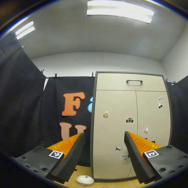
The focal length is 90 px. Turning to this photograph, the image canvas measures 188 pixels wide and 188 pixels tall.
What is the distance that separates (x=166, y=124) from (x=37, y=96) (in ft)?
4.188

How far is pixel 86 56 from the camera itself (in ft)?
7.793

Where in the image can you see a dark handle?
(134, 81)

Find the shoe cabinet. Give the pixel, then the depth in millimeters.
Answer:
[131,125], 408 millimeters

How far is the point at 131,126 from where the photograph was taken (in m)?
0.407

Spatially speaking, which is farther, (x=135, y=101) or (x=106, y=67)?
(x=106, y=67)

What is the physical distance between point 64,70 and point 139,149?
2413mm

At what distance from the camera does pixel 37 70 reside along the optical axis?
0.857 metres

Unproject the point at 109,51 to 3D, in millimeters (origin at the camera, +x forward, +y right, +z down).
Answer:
(2398, 471, -1585)

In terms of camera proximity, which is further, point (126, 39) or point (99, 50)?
point (99, 50)

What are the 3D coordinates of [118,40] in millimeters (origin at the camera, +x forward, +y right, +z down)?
(1820, 637, -1742)

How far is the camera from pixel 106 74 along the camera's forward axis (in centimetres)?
58.8

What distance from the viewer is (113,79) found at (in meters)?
0.560

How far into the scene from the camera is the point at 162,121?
1.171 ft

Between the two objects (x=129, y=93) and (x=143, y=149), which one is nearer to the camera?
(x=143, y=149)

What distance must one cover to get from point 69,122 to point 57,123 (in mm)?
161

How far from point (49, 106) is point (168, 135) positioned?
3.947 feet

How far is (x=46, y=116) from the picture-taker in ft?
2.837

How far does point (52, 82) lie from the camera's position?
1109 mm
